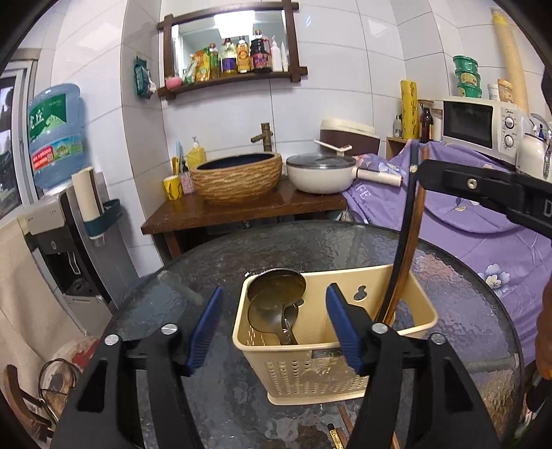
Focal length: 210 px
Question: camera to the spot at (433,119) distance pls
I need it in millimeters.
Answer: 728 mm

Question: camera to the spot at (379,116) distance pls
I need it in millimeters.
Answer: 1017 mm

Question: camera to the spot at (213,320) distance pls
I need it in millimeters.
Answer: 96 mm

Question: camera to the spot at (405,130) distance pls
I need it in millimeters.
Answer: 922 mm

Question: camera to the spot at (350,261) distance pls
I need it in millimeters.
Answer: 426 mm

